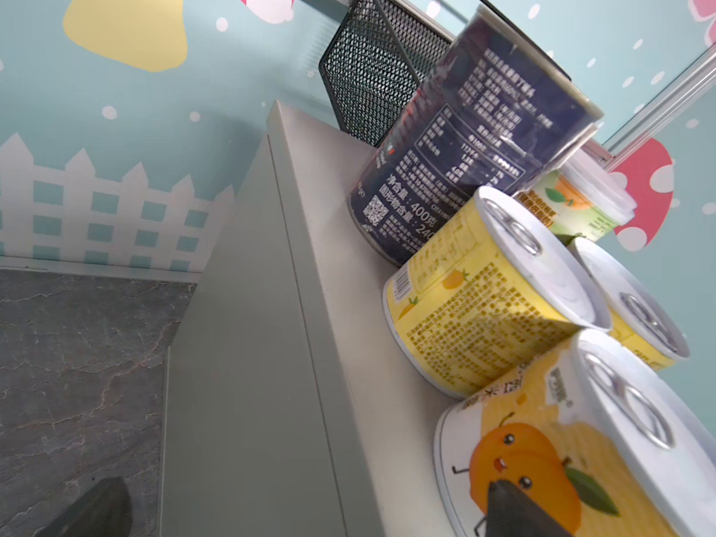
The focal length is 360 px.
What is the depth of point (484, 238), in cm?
14.1
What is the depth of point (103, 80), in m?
0.370
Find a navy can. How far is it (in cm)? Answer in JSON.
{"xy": [498, 117], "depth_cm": 15.6}
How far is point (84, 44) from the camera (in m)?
0.342
